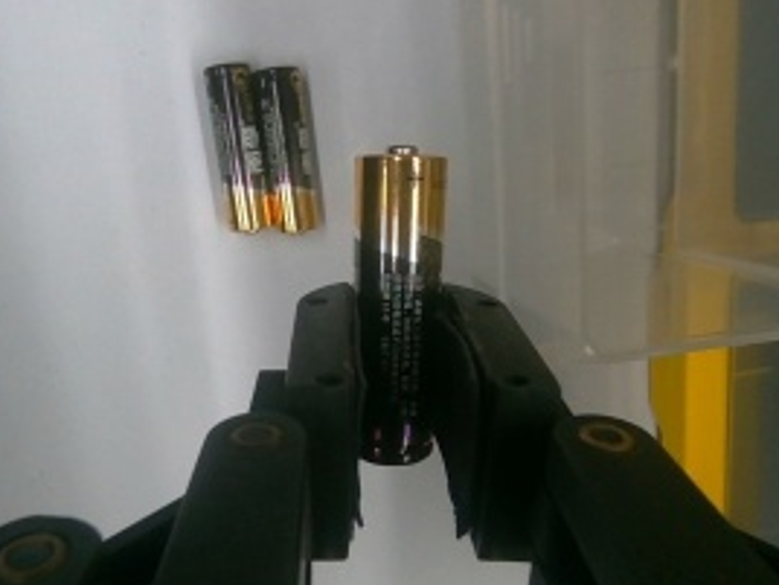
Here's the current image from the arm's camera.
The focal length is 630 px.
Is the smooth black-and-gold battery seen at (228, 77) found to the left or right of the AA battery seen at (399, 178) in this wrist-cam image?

left

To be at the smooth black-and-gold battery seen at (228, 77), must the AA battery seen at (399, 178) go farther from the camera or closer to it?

farther

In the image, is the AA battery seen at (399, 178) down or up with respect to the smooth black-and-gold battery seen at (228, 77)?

down

